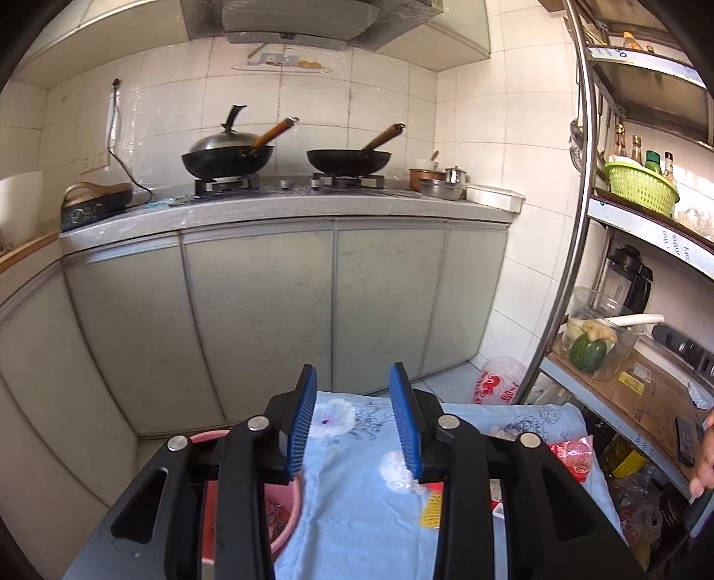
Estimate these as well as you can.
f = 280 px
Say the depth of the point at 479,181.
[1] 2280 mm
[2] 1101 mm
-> 2
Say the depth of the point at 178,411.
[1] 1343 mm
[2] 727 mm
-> 2
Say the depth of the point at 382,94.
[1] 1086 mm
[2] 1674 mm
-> 1
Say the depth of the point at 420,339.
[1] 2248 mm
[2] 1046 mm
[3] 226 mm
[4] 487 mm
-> 2
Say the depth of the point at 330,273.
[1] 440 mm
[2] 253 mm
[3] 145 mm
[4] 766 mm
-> 4
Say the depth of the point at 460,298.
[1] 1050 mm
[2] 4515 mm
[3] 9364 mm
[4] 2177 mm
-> 1
